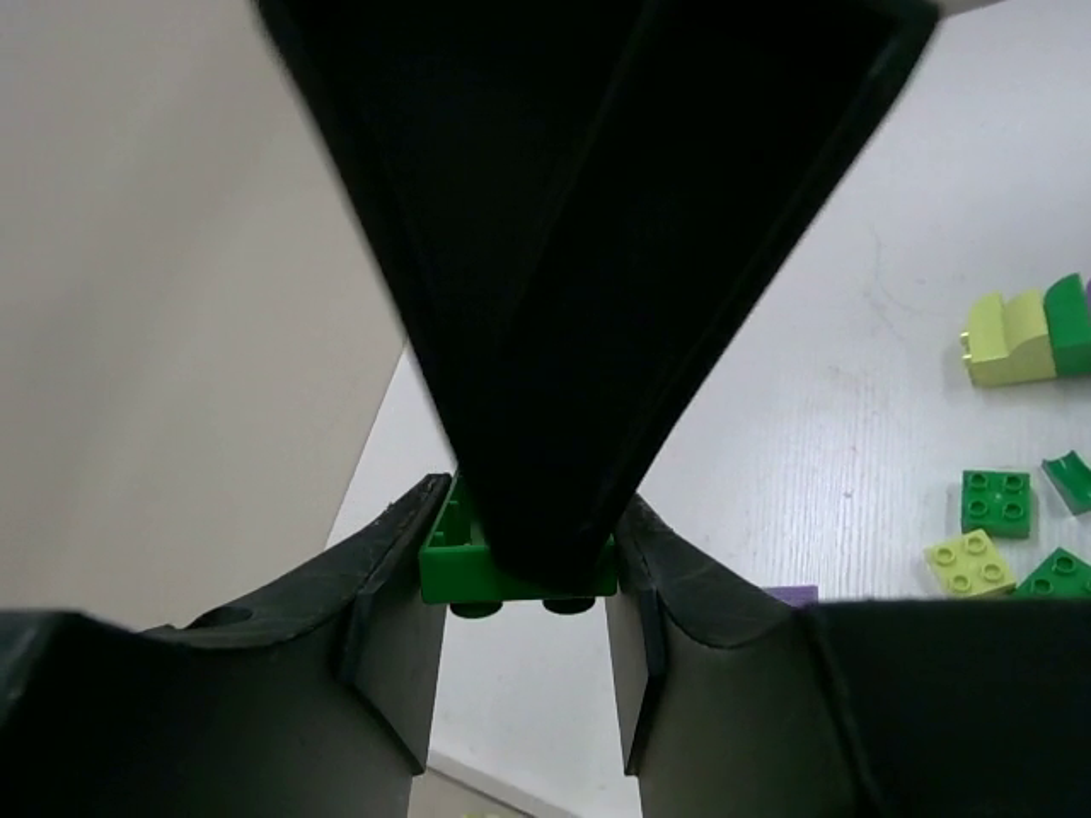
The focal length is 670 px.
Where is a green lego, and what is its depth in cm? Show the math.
Pixel: (994, 495)
Endpoints: (997, 472), (997, 535)
Apparent size = 535 - 472 = 63 px
Actual size ~ 3.4 cm
Depth = focal length * actual size / apparent size = 670 * 3.4 / 63 = 36.2 cm
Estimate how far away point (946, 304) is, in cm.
44.3
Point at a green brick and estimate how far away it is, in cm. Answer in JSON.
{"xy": [1062, 578], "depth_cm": 33.4}
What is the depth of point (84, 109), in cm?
45.4
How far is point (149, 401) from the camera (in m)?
0.492
